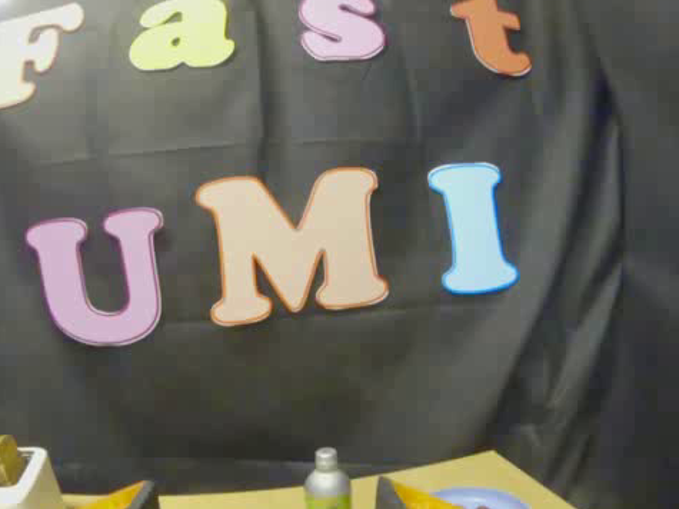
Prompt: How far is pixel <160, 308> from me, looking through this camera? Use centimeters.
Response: 85.3

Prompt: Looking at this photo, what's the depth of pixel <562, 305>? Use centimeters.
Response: 98.9

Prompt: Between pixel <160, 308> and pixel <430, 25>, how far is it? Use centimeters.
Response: 100.8

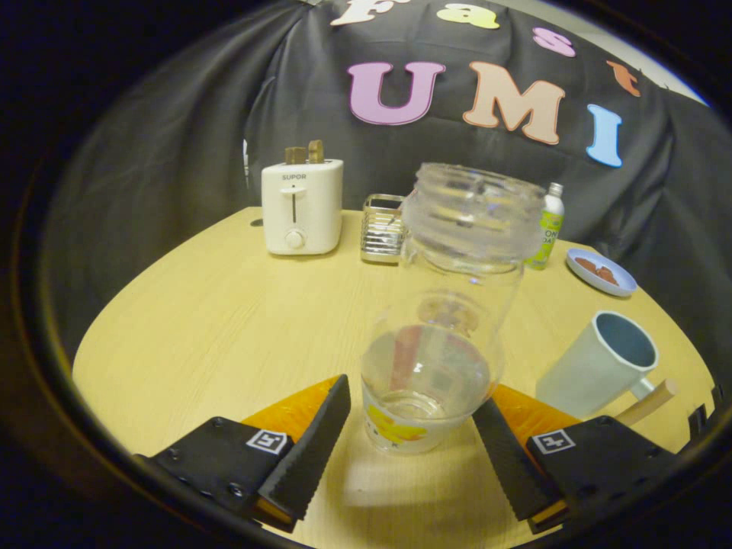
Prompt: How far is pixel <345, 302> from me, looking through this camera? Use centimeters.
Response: 30.1

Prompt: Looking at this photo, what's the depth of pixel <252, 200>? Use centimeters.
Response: 76.2

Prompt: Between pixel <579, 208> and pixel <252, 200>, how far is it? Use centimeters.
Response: 113.0

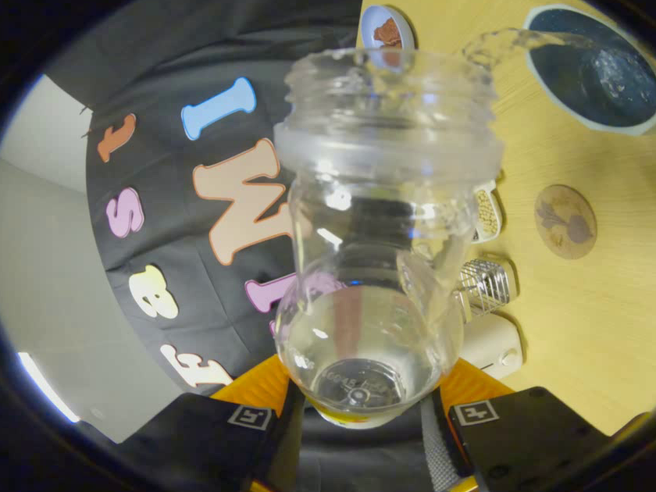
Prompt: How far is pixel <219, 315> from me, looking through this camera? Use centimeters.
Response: 84.0

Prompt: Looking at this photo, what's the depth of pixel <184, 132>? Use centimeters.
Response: 75.2

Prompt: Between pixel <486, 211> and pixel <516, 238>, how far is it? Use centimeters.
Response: 6.1

